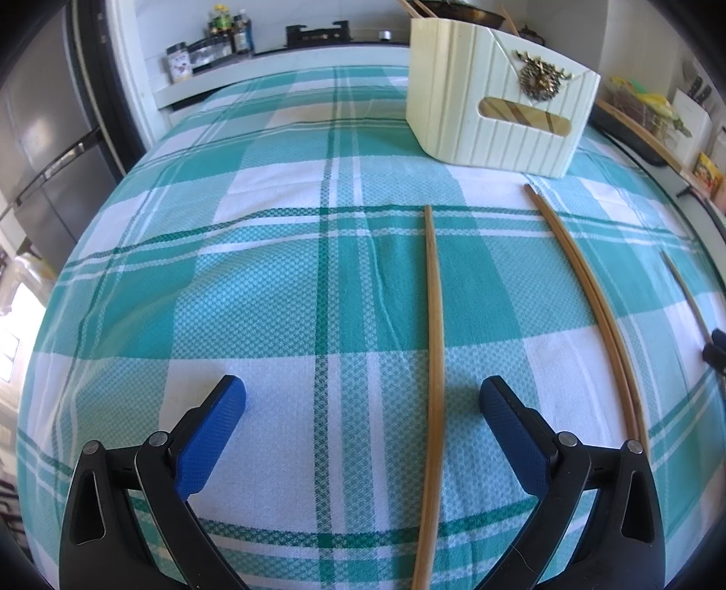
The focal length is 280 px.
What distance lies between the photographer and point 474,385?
4.35 inches

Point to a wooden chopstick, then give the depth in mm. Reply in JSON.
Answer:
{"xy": [433, 345], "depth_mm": 119}

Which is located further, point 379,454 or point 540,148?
point 540,148

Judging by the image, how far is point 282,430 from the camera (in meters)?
0.101

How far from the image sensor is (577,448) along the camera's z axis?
54 millimetres

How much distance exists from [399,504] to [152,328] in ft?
0.490

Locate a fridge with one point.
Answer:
[41,150]

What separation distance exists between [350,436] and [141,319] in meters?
0.134

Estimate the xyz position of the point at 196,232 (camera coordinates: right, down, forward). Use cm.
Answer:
(-11.3, -4.7, 16.6)

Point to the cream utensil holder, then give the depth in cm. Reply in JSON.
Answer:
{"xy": [498, 109], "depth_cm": 16.0}

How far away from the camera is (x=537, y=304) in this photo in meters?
0.132

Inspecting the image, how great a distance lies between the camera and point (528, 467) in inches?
2.45

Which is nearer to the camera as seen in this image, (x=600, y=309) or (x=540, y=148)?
(x=600, y=309)

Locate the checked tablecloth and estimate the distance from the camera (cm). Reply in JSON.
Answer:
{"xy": [272, 282], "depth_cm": 14.1}

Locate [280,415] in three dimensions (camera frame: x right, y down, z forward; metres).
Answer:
(-0.033, 0.047, 0.104)

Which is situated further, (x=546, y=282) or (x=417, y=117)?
(x=417, y=117)

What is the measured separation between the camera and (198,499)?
8.1 cm

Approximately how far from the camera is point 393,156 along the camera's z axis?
0.212 metres

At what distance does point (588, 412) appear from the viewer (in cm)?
9.7

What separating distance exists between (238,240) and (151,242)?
0.081 meters

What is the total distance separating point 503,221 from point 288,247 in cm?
14.2
